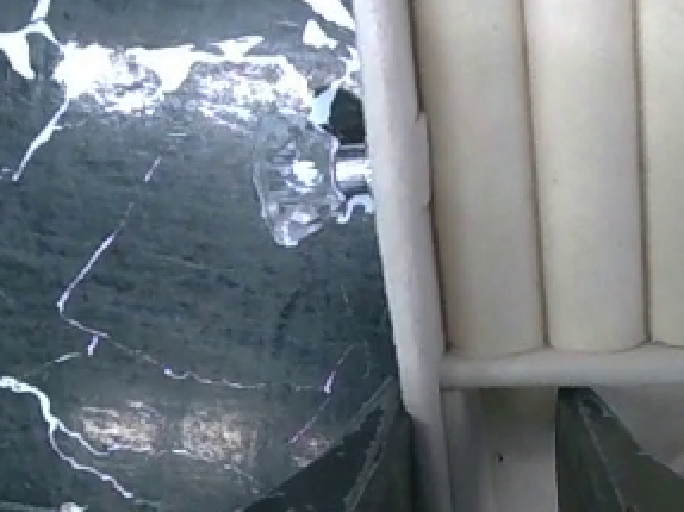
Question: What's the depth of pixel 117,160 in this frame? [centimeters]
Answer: 15.6 centimeters

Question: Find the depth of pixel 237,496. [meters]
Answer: 0.168 meters

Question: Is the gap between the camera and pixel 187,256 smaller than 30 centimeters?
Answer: yes

